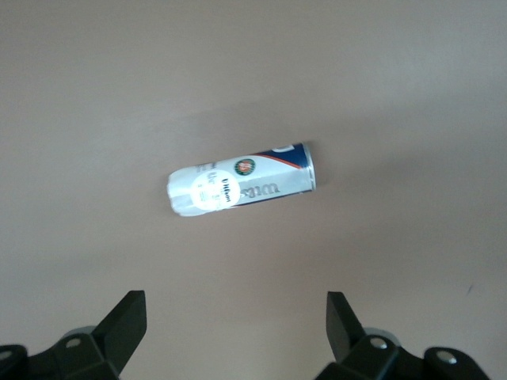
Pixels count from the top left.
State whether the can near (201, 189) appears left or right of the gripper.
Left

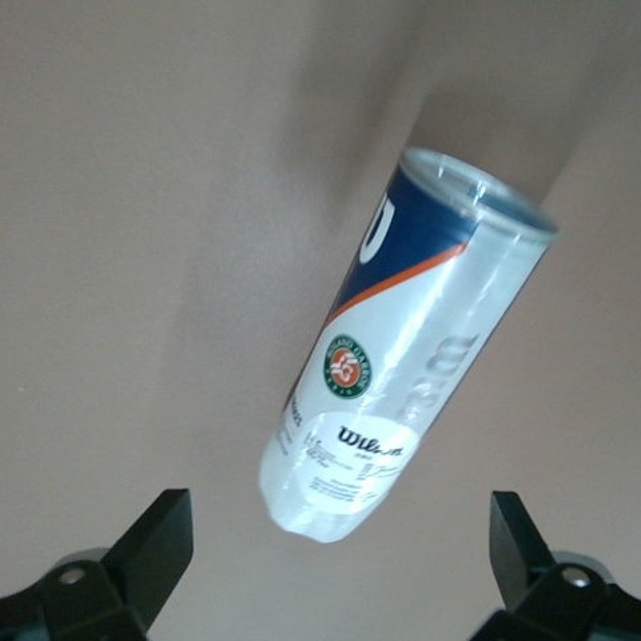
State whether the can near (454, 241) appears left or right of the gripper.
Right

